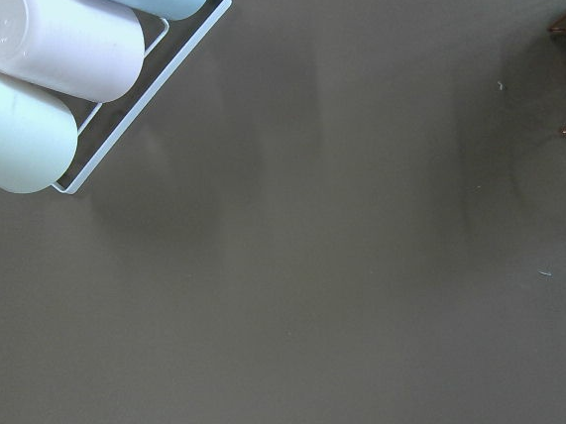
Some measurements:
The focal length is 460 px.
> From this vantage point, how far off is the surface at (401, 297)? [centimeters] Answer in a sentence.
The camera sees the surface at (401, 297) at a depth of 39.4 centimeters.
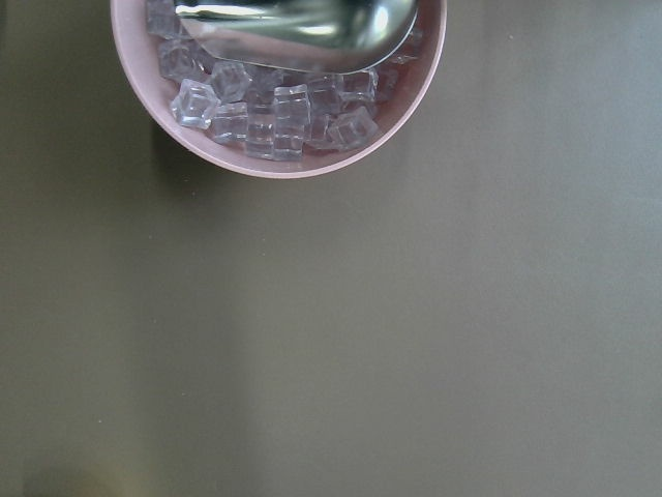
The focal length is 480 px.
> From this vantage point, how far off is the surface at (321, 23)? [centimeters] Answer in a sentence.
The camera sees the surface at (321, 23) at a depth of 27.6 centimeters.
